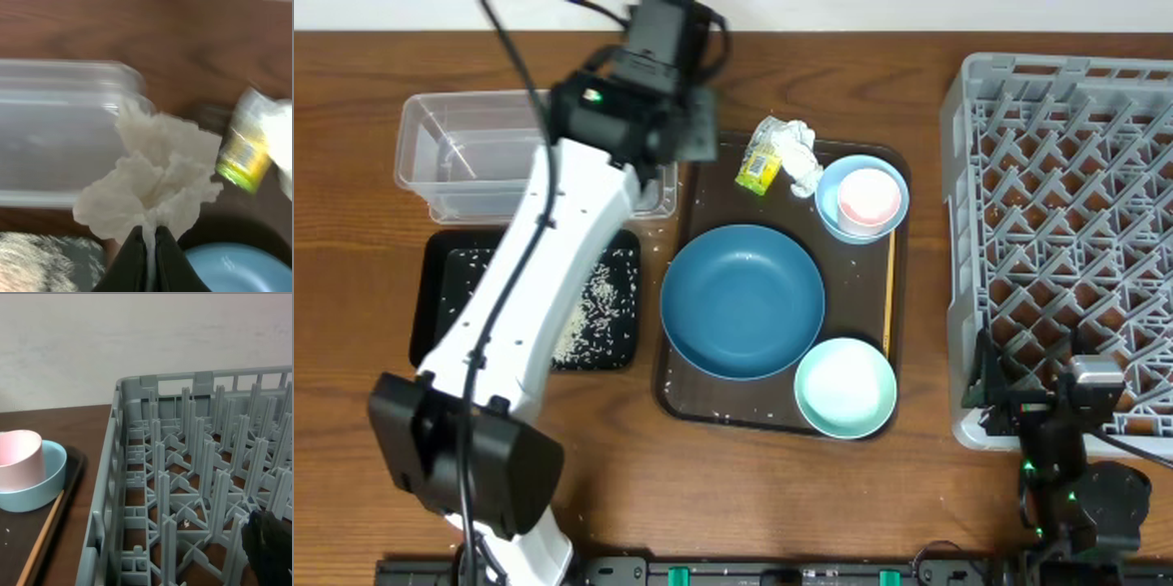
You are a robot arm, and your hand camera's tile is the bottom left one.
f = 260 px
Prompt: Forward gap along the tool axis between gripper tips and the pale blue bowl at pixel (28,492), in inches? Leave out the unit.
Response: 7.0

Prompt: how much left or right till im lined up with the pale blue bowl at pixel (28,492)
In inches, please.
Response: left: 3.8

